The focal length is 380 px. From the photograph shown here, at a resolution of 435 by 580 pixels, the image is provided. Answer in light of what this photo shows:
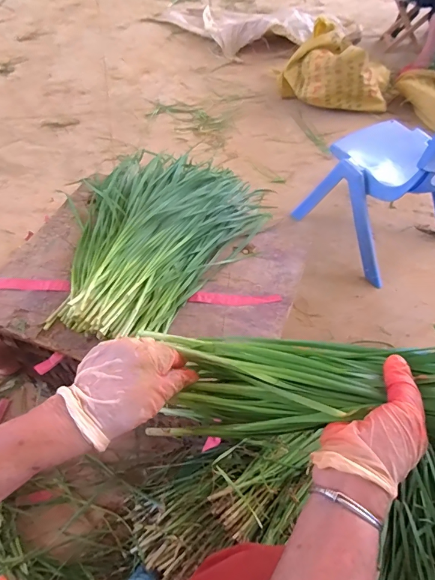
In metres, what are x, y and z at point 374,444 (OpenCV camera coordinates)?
(0.127, 0.125, 0.312)

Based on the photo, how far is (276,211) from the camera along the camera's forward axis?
3.952 feet

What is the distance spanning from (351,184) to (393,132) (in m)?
0.243

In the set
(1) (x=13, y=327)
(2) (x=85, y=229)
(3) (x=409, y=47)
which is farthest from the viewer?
(3) (x=409, y=47)

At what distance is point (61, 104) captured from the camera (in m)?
1.563

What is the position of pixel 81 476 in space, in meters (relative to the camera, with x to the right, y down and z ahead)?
(-0.262, 0.358, 0.737)

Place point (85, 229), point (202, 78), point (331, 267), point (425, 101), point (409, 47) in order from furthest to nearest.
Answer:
1. point (409, 47)
2. point (202, 78)
3. point (425, 101)
4. point (331, 267)
5. point (85, 229)

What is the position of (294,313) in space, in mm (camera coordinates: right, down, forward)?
(195, 58, 972)

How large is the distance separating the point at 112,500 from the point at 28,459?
0.475 meters

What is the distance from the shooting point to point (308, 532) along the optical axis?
29.9cm

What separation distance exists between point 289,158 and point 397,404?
1.225 m

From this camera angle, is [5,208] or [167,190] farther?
[5,208]

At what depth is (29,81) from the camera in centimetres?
162.8

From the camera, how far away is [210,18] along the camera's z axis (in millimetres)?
2056

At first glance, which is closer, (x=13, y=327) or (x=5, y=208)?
(x=13, y=327)

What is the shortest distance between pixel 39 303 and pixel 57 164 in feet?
2.796

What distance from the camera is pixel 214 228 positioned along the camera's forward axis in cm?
71.1

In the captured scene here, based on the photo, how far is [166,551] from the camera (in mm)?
616

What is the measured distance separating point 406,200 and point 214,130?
73.3 cm

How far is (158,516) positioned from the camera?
655 mm

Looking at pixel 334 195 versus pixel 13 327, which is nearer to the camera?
pixel 13 327

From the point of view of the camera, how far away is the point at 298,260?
69.3cm

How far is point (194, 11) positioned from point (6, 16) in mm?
998
